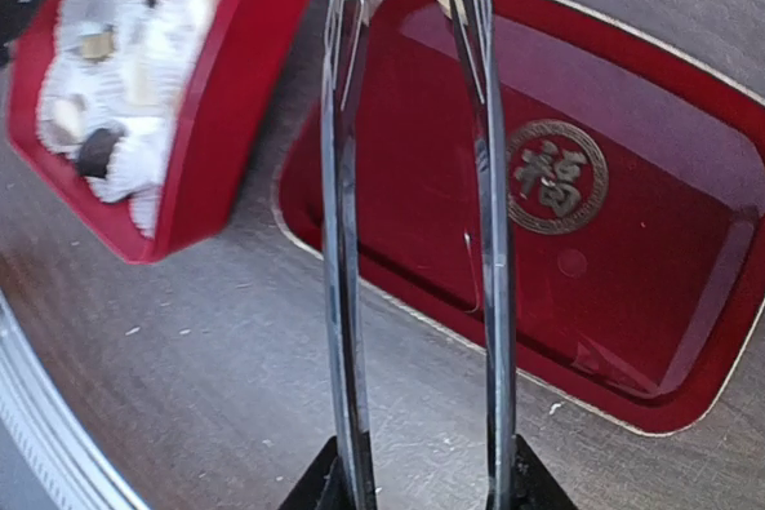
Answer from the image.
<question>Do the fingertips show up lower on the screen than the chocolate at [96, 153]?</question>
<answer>Yes.</answer>
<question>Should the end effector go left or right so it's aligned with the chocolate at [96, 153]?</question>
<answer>Left, as far as I can tell.</answer>
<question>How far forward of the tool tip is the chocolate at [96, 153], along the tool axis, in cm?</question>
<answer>The chocolate at [96, 153]: 14.9 cm.</answer>
